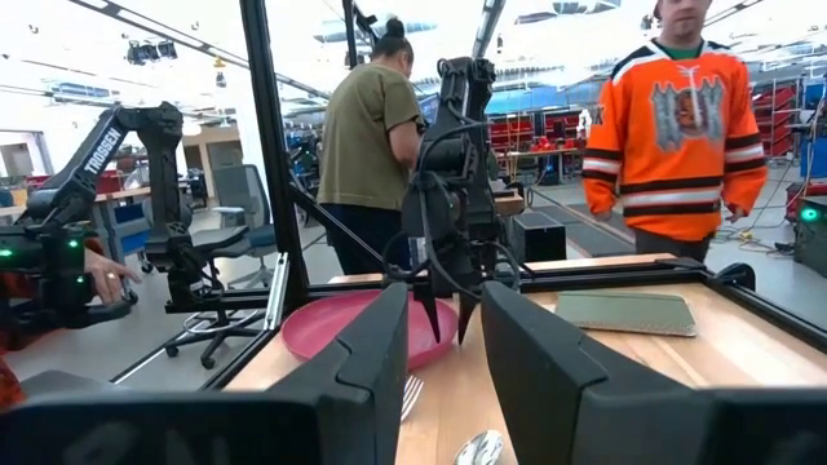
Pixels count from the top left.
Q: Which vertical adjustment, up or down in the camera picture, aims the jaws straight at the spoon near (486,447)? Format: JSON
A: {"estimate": "down"}
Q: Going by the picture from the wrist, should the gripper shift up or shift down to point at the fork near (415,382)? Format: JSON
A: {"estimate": "down"}
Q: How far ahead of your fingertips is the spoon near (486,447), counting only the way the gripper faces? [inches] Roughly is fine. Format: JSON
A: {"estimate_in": 7}
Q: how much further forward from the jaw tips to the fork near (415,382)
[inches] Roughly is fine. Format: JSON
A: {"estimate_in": 12}
